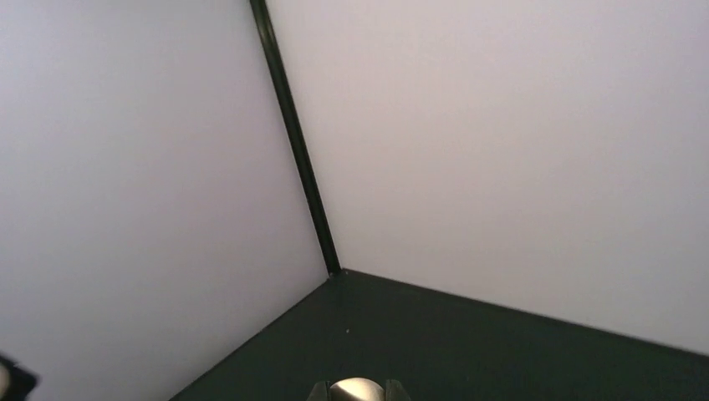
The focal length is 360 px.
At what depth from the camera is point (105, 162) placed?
655 mm

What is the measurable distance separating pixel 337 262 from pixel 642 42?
0.821m

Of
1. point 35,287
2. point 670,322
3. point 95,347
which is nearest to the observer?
point 670,322

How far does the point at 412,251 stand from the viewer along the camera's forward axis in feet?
2.707

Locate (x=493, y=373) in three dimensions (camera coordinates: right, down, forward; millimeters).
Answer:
(229, 274, 575)

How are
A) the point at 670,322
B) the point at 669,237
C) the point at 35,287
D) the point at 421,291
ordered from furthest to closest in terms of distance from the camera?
1. the point at 421,291
2. the point at 35,287
3. the point at 670,322
4. the point at 669,237

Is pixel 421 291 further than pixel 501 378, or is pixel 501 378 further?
pixel 421 291

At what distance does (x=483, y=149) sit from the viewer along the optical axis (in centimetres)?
61.2

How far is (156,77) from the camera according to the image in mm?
710

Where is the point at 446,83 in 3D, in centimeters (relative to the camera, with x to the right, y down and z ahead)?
(16.1, -19.9, 60.9)

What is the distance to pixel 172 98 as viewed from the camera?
73.3 cm

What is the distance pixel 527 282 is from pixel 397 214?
0.293m

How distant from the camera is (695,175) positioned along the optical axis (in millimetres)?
446

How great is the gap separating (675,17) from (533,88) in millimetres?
161

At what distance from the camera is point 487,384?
1.830ft

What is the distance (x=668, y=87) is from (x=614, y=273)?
0.281 meters

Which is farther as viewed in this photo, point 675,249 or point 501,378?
point 501,378

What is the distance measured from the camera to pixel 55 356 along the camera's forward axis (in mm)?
615

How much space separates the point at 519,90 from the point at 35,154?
77.3cm

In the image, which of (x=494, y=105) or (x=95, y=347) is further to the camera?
(x=95, y=347)

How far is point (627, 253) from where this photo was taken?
0.532 meters

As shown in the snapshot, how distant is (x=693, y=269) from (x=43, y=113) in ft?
3.303

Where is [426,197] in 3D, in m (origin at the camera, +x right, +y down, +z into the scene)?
(0.155, -0.009, 0.735)
